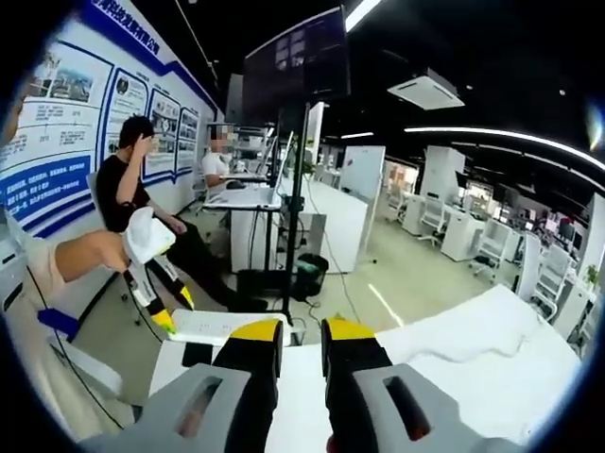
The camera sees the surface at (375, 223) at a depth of 4.11 m.
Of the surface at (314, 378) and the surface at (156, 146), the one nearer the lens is the surface at (314, 378).
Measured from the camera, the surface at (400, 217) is 4.13 m away.
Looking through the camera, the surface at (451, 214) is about 2.64 m away.
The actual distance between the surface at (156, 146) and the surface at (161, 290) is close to 1.84 m.
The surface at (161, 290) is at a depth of 1.26 m.
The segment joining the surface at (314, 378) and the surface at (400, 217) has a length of 4.50 m.
